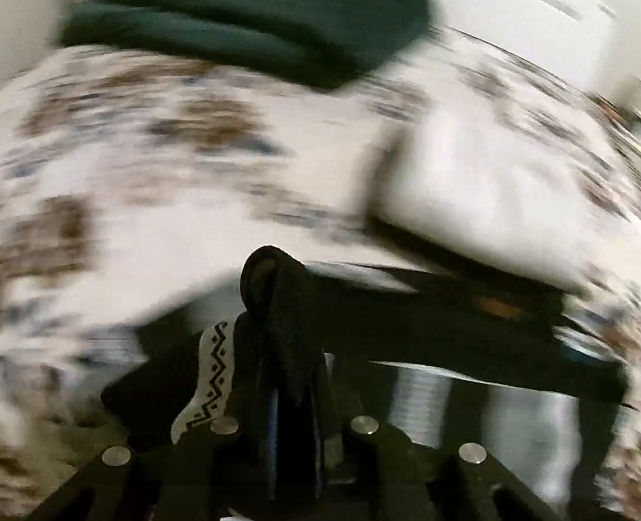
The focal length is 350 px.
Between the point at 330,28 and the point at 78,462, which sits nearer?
the point at 78,462

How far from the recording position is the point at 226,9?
54.0 cm

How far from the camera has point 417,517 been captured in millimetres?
50

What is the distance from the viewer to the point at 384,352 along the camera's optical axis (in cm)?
30.2

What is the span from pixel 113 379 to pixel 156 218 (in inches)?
7.29

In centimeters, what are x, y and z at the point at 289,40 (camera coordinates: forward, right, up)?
(52.8, -4.6, 39.0)

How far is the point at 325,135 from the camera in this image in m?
0.485

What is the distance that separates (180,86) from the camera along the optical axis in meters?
0.515

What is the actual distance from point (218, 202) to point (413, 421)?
0.304 meters

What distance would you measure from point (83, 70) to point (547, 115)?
3.733 feet

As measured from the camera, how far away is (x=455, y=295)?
34.9 centimetres

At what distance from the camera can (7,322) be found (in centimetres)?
24.8

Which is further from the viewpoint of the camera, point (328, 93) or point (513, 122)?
point (513, 122)

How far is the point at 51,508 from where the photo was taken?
1.62 inches

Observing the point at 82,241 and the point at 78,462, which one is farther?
the point at 82,241

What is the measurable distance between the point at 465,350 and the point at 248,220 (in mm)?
265

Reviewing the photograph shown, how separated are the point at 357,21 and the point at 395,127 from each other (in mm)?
210

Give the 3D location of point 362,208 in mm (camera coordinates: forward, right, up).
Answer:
(413, 51, 63)

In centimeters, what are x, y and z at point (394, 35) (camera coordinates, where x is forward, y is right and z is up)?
(57.8, 15.8, 44.6)

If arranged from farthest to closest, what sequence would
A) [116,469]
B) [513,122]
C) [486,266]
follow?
[513,122], [486,266], [116,469]

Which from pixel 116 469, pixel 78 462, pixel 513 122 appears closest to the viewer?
pixel 116 469

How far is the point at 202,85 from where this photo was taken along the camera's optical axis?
52.4cm

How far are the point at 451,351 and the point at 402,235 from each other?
0.485 feet
